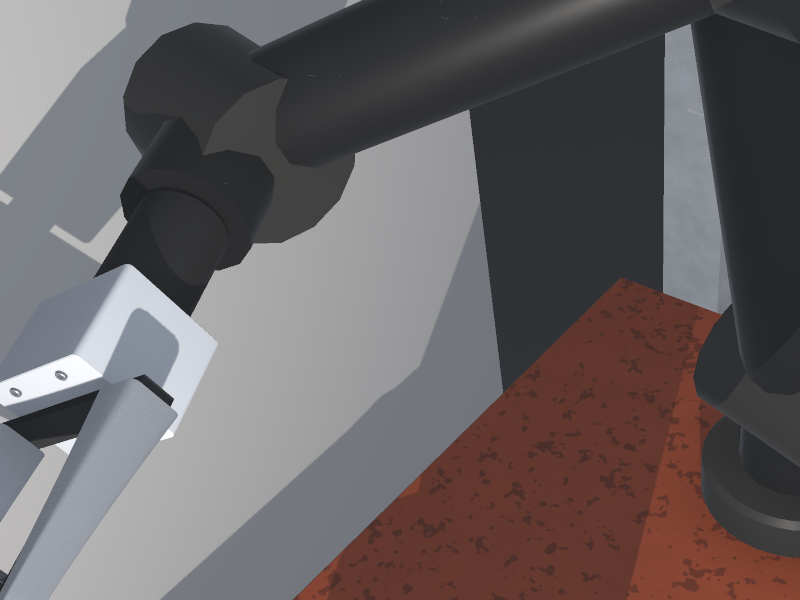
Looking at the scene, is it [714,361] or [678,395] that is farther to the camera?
[678,395]

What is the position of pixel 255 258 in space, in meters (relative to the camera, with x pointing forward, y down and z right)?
(0.825, -0.032, -0.110)

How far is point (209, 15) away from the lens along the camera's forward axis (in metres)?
0.72

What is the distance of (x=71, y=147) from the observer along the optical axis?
26.41 inches

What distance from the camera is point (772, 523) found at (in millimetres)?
680

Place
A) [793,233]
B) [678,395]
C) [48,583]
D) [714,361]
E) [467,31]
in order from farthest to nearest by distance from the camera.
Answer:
1. [678,395]
2. [714,361]
3. [793,233]
4. [467,31]
5. [48,583]

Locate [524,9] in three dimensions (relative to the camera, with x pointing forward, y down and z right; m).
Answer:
(0.466, -0.125, 0.053)

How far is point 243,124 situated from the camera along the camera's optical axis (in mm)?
516

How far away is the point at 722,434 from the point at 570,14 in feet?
1.24

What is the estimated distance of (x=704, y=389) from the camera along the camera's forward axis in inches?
27.06

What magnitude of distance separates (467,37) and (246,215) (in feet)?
0.44

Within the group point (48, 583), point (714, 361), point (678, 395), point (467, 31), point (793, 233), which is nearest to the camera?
point (48, 583)

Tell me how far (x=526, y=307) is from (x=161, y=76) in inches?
61.46

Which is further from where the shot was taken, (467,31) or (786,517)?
(786,517)

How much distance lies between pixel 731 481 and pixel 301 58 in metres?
0.40

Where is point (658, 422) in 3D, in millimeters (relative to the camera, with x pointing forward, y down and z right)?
(803, 91, 191)

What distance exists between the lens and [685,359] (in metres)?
0.85

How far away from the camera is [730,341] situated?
2.180ft

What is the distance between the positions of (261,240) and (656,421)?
0.38 m

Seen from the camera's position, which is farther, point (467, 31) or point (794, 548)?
point (794, 548)

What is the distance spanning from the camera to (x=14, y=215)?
25.85 inches

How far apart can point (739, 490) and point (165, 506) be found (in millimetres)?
427

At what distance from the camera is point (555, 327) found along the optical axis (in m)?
2.01
